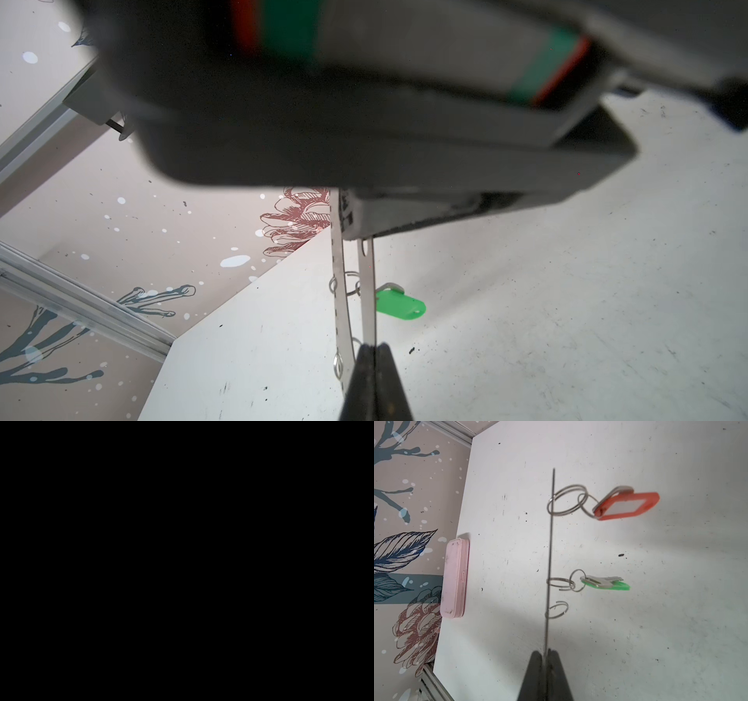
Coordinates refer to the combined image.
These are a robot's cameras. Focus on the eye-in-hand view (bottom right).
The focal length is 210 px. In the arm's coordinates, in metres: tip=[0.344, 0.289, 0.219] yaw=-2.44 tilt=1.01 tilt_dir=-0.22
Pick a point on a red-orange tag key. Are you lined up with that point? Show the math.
Red-orange tag key: pixel (626, 505)
Spot straight below the gripper: (666, 626)
Gap right in the picture ≈ -0.025 m
Gap up in the picture ≈ 0.150 m
Picture right, in the arm's axes = (cos(yaw), sin(yaw)) = (cos(-2.44), sin(-2.44)) = (-0.764, -0.645)
Picture up, in the arm's axes = (-sin(yaw), cos(yaw)) = (0.645, -0.764)
Move = gap right · picture right + gap up · picture up = -0.025 · (-0.764, -0.645) + 0.150 · (0.645, -0.764) = (0.116, -0.098) m
New position = tip + move = (0.344, 0.289) + (0.116, -0.098) = (0.460, 0.191) m
Length of the move = √(0.116² + (-0.098)²) = 0.152 m
Lined up (within 0.02 m)? 0.152 ≥ 0.02, so no
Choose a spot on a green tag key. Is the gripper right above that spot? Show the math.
Green tag key: pixel (604, 584)
Spot straight below the gripper: (666, 626)
Gap right in the picture ≈ -0.071 m
Gap up in the picture ≈ 0.051 m
Picture right, in the arm's axes = (cos(yaw), sin(yaw)) = (cos(-2.44), sin(-2.44)) = (-0.764, -0.645)
Picture up, in the arm's axes = (-sin(yaw), cos(yaw)) = (0.645, -0.764)
Move = gap right · picture right + gap up · picture up = -0.071 · (-0.764, -0.645) + 0.051 · (0.645, -0.764) = (0.087, 0.007) m
New position = tip + move = (0.344, 0.289) + (0.087, 0.007) = (0.431, 0.296) m
Length of the move = √(0.087² + 0.007²) = 0.087 m
Lined up (within 0.02 m)? 0.087 ≥ 0.02, so no
